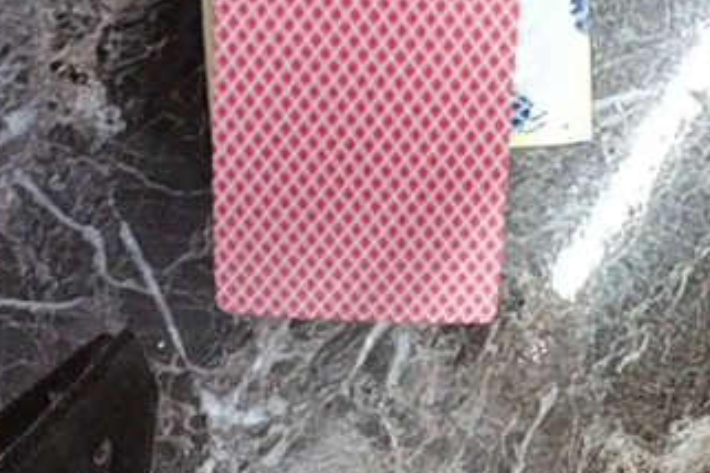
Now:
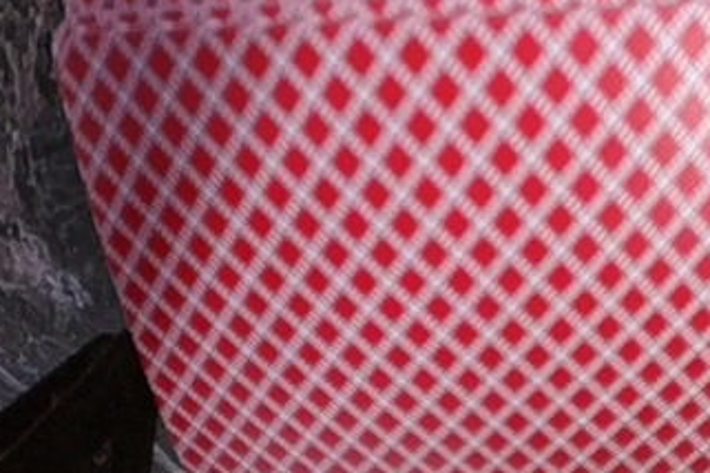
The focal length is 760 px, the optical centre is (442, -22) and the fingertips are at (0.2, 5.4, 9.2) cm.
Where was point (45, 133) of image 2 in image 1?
[127, 16]
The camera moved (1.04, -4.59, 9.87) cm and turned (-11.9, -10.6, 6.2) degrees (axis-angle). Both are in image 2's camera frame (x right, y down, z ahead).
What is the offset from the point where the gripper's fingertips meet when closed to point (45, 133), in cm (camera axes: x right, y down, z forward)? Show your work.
Match in image 1: (127, 16)
Lens distortion: large, but it has little effect on this depth
Corrected for the turn = (127, 16) rotated by (11.9, 10.6, -6.2) degrees = (277, -116)
Parallax in y = -116 - 133 = -249 px
Pixels from centre = -116 - (-22) = -94 px
Depth = (focal length * move down - pixels from centre * move ahead) / parallax = (760 * (-4.59) - (-94) * 9.87) / (-249) = (-3488.4 - (-927.78)) / (-249) = -2560.62 / (-249) = 10.3 cm
Right of the camera ≈ -6.0 cm
Down from the camera ≈ 2.4 cm
Offset = (right, down, depth) - fingertips = (-6.0, 2.4, 10.3) - (0.2, 5.4, 9.2) = (-6.2, -3.0, 1.1) cm
Between the fingers? no
